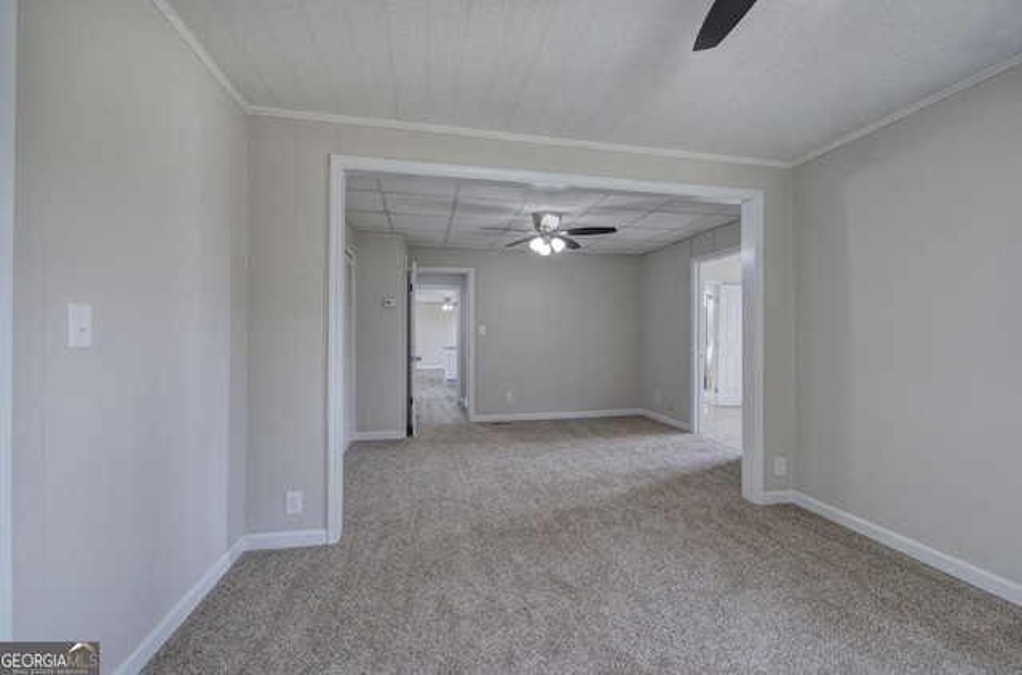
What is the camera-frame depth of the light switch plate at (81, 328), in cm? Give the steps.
Edges: (79, 303), (79, 348)
Real size across the view: about 13.3 cm
Size in the image = 348 - 303 = 45 px
Focal length: about 430 px
Distance = focal length * real size / size in the image = 430 * 13.3 / 45 = 127.1 cm
